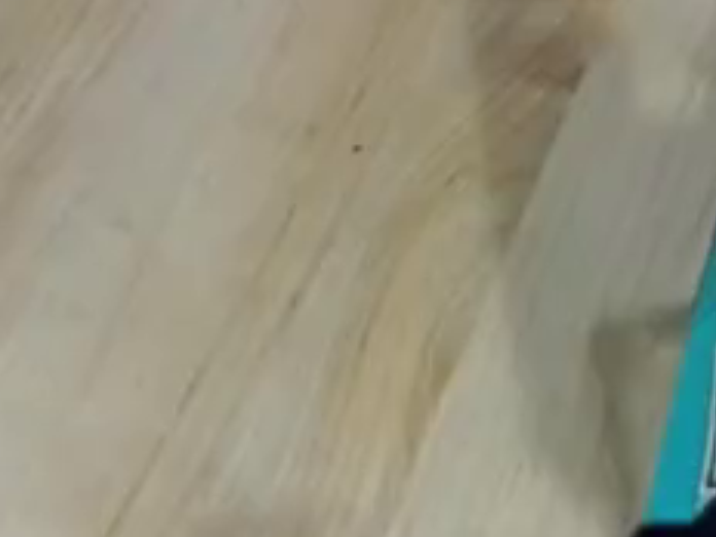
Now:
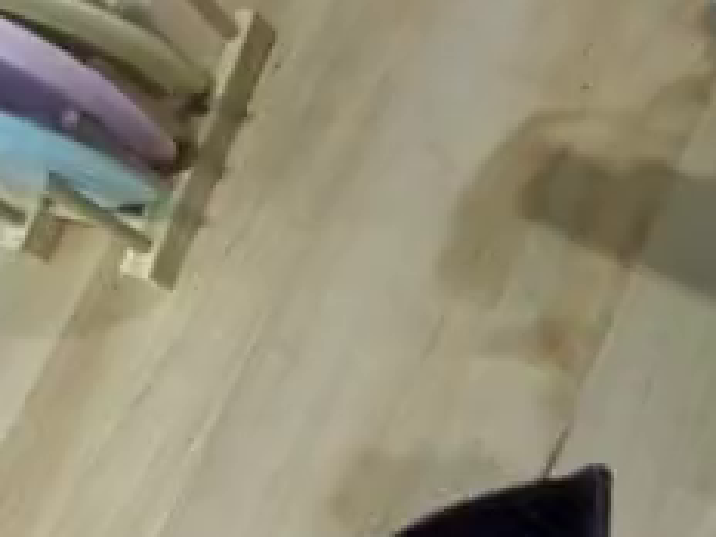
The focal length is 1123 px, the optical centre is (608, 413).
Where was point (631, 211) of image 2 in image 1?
[422, 339]
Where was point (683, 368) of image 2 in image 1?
out of view
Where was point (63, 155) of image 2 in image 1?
out of view
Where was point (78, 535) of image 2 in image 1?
out of view
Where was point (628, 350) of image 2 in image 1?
out of view
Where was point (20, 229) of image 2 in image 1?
out of view
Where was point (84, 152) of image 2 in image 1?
out of view
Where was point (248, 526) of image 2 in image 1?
out of view
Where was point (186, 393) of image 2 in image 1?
out of view
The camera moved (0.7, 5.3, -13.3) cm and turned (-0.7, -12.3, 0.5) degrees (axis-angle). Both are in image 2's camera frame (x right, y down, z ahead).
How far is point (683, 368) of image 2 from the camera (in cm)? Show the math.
Match in image 1: out of view, so can't triangulate
Depth ≈ 40.3 cm
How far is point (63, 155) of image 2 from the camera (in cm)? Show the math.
Match in image 1: out of view, so can't triangulate
Depth ≈ 39.8 cm
